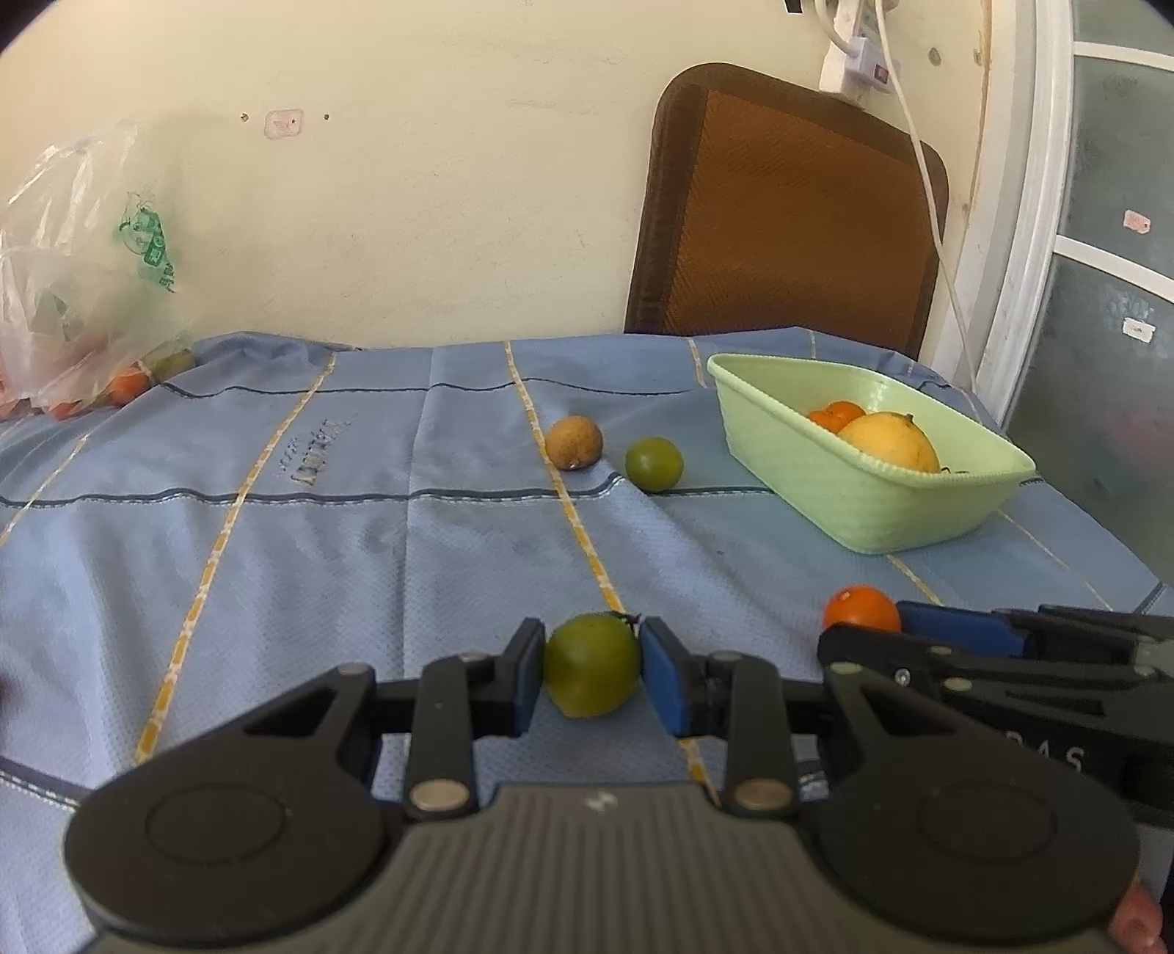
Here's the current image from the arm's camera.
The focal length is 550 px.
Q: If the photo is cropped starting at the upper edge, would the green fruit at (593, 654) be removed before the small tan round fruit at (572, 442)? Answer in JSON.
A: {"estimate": "no"}
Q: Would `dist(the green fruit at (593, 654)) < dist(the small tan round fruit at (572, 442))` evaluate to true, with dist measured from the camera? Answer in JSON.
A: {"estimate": "yes"}
